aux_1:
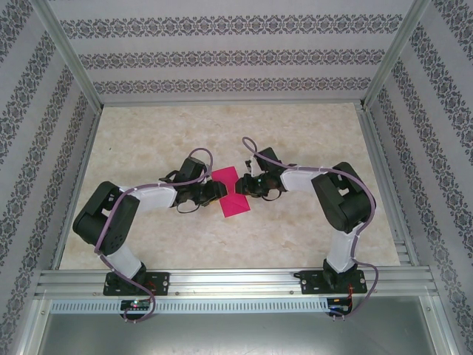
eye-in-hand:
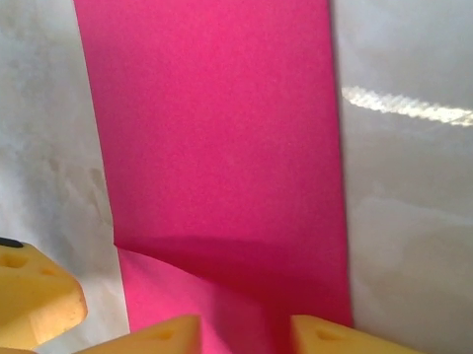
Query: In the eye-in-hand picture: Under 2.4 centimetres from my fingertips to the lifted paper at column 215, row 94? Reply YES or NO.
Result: NO.
